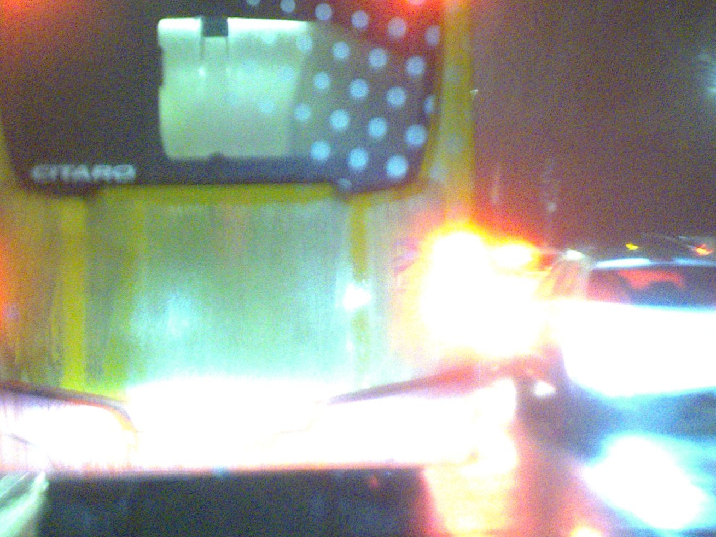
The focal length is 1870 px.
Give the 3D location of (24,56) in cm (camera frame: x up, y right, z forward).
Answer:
(98, -155, 873)

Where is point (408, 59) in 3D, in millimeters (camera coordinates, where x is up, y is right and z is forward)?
(976, 237, 8828)

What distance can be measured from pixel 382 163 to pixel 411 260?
1.54 ft

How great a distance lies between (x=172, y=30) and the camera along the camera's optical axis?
874cm

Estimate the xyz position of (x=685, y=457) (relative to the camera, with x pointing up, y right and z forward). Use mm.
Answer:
(-1532, 2672, 15320)

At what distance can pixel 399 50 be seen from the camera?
8.81 m

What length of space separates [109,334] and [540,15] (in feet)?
144

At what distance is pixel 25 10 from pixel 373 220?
1897 mm

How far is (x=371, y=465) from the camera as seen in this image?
8792mm

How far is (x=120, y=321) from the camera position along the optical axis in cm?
873

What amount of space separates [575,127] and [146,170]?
4374 cm

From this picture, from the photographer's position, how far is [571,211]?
53386 millimetres

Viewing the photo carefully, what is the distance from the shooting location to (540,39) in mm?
51740

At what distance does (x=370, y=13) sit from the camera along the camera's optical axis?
28.8 feet

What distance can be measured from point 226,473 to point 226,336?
25.1 inches

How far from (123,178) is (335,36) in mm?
1188

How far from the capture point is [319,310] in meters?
8.77

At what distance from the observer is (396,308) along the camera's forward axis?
8.80 m
